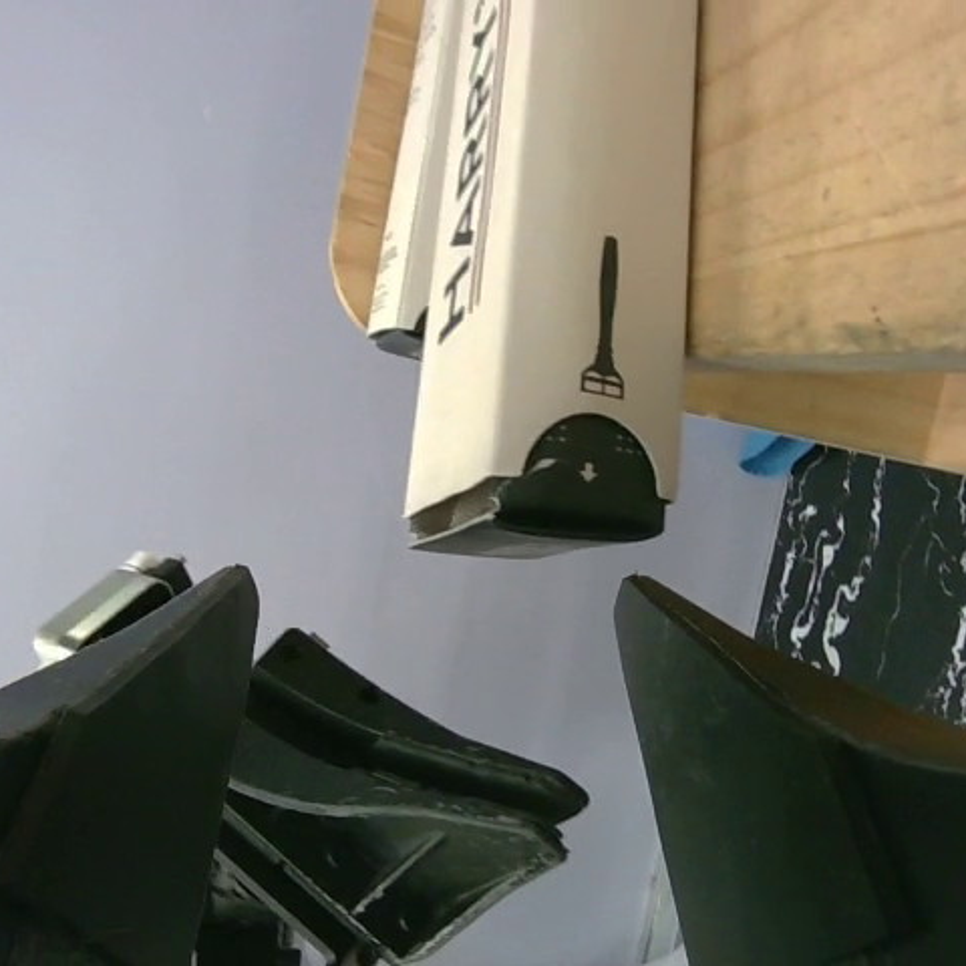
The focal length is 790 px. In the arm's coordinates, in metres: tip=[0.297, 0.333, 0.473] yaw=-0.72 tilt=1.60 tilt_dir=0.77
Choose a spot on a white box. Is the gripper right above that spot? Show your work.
White box: at (552, 371)
Where the gripper would land: (585, 622)
Offset right in the picture ~ 0.047 m, after correcting for the viewing angle (in raw pixels, the point is left of the landing spot)
Offset up in the picture ~ 0.011 m
Picture right, in the arm's axes = (cos(yaw), sin(yaw)) = (cos(-0.72), sin(-0.72)) = (0.752, -0.659)
Picture up, in the arm's axes = (-sin(yaw), cos(yaw)) = (0.659, 0.752)
Move = offset right * picture right + offset up * picture up = 0.047 * (0.752, -0.659) + 0.011 * (0.659, 0.752) = (0.043, -0.023) m
Goal = tip + move = (0.297, 0.333) + (0.043, -0.023) = (0.340, 0.310) m
Distance to move = sqrt(0.043**2 + (-0.023)**2) = 0.049 m
Lined up (within 0.02 m)? 0.049 >= 0.02, so no
